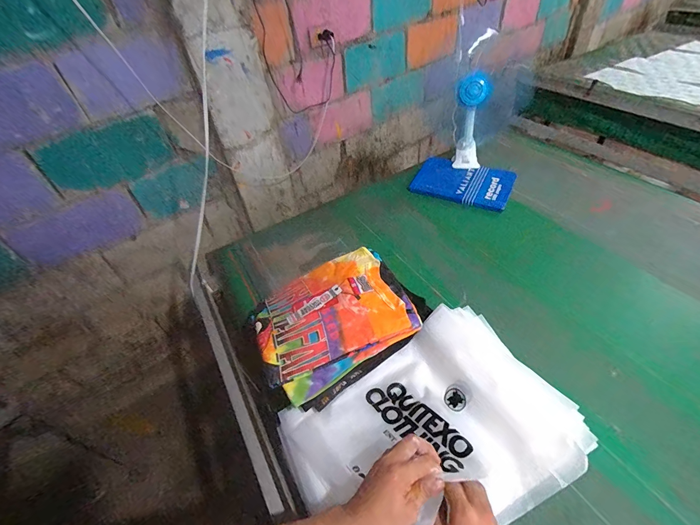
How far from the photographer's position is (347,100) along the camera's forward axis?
1.784 m

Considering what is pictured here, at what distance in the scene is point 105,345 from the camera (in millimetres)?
1558

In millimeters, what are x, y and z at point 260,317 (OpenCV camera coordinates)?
(-175, 108, 652)

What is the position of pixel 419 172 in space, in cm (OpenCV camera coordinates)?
(23.5, -30.4, 112.8)

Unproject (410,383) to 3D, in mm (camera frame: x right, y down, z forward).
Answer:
(107, 214, 591)

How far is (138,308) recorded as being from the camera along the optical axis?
1.587 meters

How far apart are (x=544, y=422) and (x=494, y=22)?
2583 millimetres

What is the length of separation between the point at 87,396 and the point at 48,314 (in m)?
0.483

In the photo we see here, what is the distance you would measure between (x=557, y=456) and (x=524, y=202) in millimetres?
769

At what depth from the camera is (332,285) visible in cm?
64.9

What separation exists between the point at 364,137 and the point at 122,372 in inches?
70.07

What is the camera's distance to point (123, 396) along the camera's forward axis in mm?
1661

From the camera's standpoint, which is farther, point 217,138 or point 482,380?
point 217,138

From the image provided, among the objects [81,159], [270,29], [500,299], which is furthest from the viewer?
[270,29]

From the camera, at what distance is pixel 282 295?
686 mm

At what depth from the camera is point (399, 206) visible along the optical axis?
1.023 metres

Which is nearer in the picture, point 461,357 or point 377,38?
point 461,357

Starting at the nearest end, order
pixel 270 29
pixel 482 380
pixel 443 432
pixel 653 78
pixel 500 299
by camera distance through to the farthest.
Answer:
pixel 443 432, pixel 482 380, pixel 500 299, pixel 270 29, pixel 653 78

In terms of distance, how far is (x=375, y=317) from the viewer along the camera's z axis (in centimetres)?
59.9

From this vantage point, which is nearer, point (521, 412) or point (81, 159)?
point (521, 412)

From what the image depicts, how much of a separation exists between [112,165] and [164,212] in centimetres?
29.3

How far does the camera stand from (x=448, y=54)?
209.2 cm

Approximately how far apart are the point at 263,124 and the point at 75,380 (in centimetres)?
148.0
